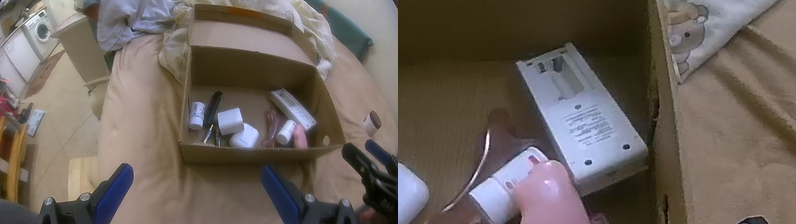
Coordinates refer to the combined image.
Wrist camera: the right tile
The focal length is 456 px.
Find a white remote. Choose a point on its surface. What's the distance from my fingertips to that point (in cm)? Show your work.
Where the fingertips would meet: pixel (548, 218), depth ≈ 12.9 cm
White remote: pixel (581, 113), depth ≈ 27.3 cm
Ahead = object depth - fingertip depth = 27.3 - 12.9 = 14.4 cm
Right of the fingertips ≈ 2.1 cm
Down from the fingertips ≈ -2.3 cm
Distance = √(ahead² + right² + down²) = √(14.4² + 2.1² + (-2.3)²) = 14.7 cm
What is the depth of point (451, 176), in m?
0.30
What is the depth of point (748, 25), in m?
0.33
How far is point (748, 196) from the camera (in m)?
0.26
